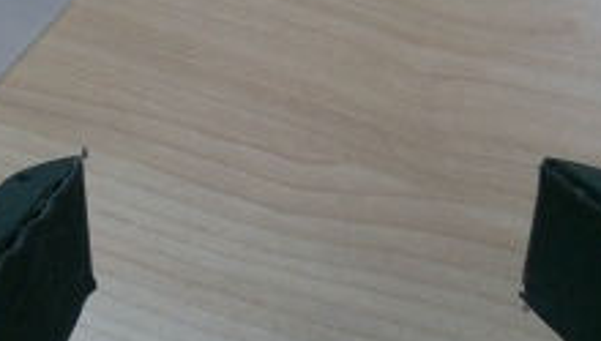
the spot at (154, 246) depth value = 0.160 m
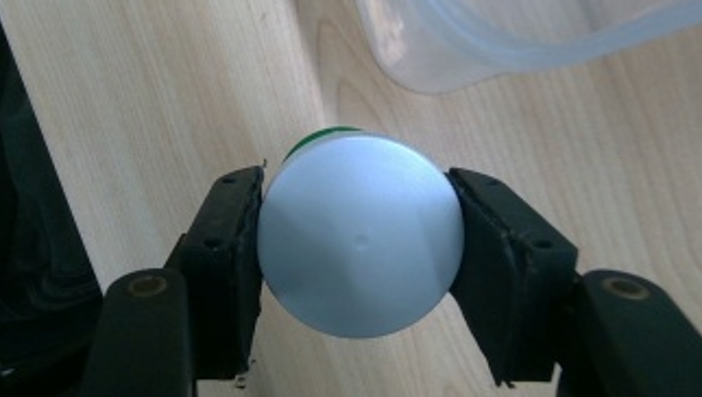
the spot at (16, 145) depth value = 0.264 m
